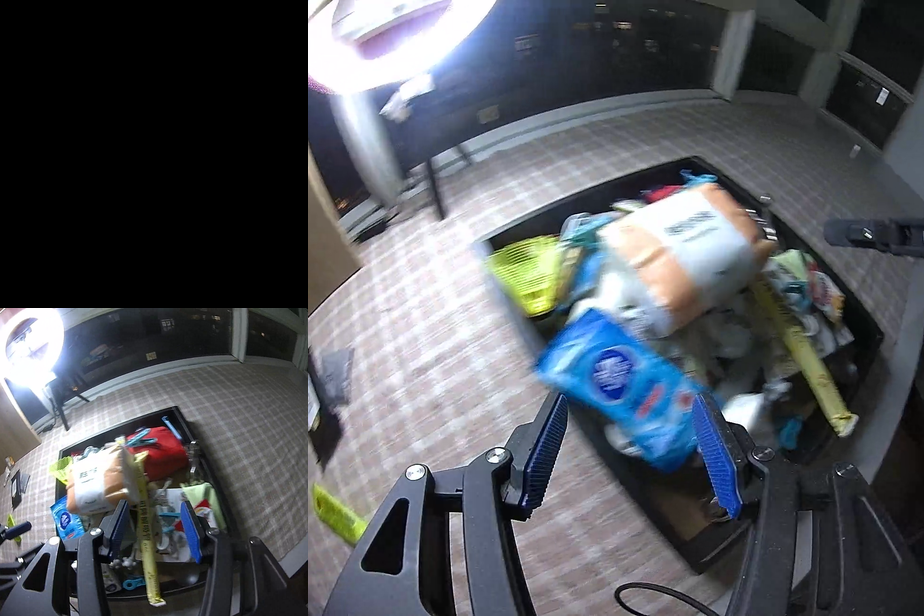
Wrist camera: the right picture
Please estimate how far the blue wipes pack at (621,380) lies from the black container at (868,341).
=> about 0.279 m
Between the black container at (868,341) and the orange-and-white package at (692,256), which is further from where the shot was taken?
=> the black container
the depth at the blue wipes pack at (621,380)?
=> about 0.191 m
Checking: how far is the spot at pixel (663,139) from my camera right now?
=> about 0.456 m
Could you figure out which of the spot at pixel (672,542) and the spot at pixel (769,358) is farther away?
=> the spot at pixel (769,358)
